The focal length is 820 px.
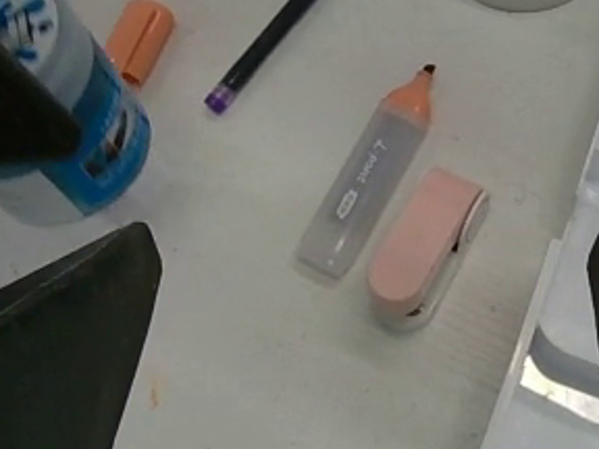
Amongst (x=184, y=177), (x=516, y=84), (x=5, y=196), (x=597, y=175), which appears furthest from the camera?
(x=184, y=177)

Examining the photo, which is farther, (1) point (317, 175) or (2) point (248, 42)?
(2) point (248, 42)

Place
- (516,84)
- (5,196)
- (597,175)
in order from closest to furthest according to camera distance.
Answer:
(5,196), (597,175), (516,84)

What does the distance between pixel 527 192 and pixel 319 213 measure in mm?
90

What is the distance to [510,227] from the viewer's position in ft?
1.107

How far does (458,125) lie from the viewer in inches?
14.04

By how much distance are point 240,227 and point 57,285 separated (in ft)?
0.817

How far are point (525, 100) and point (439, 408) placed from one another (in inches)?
5.44

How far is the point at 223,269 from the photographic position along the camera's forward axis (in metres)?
0.362

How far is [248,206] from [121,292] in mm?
229

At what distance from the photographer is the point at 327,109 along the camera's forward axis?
374 mm

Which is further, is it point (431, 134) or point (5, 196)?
point (431, 134)

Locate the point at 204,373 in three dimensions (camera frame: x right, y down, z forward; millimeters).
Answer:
(-38, 61, 350)

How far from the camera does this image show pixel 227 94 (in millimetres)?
382

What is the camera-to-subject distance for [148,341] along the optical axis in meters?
0.360

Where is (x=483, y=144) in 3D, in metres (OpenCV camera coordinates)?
(0.081, -0.035, 0.351)

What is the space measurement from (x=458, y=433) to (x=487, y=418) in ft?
0.042

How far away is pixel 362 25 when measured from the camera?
38.3cm

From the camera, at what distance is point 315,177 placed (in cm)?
36.5

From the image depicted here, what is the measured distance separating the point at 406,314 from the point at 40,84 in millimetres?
163

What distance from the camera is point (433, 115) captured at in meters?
0.361

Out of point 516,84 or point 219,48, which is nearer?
point 516,84

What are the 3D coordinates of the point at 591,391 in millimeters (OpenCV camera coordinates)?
(113, 65, 308)
